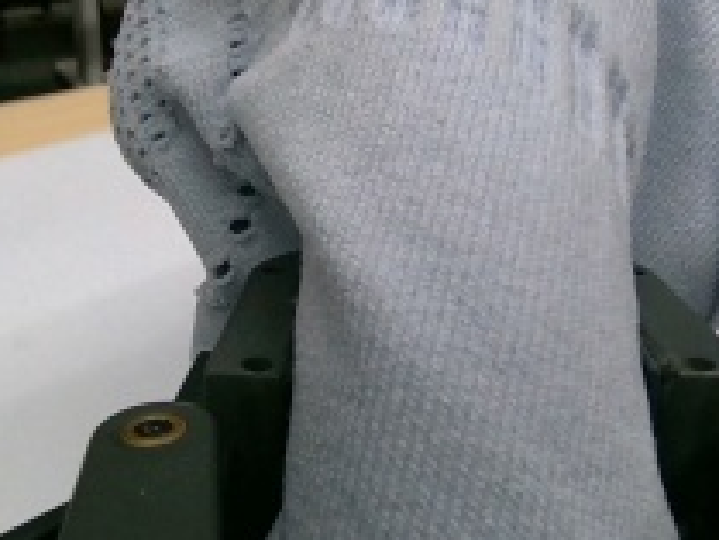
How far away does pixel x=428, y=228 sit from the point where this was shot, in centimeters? 7.7 cm
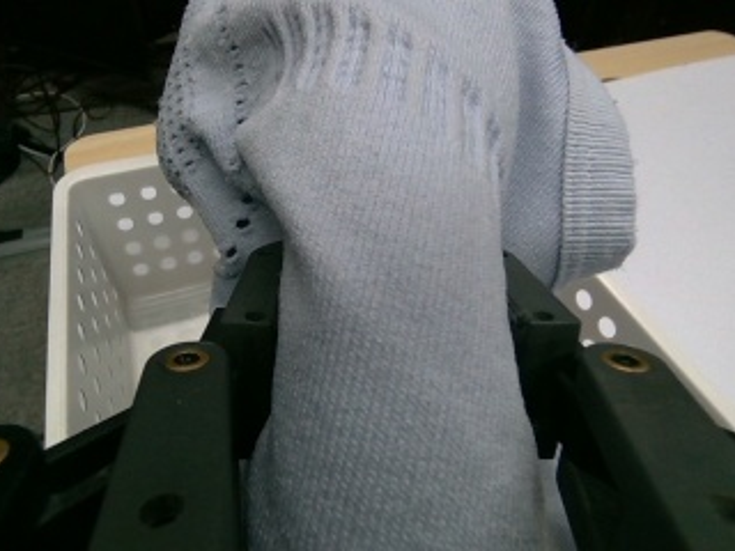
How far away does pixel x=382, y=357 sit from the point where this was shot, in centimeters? 7.0 cm
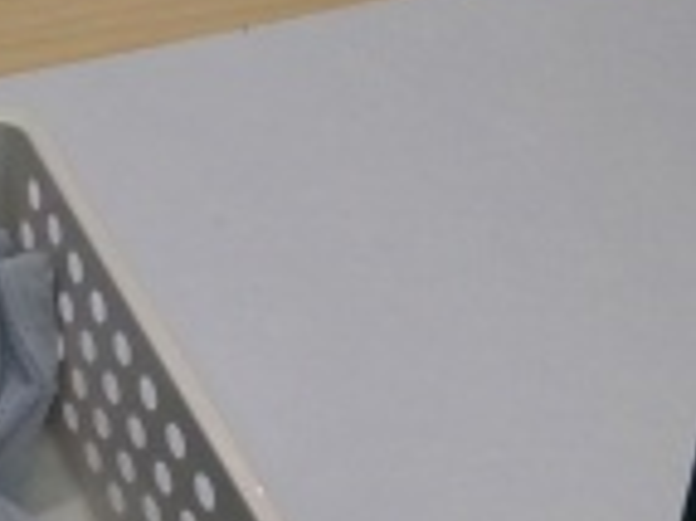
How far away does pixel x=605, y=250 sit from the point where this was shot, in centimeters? 45.8 cm
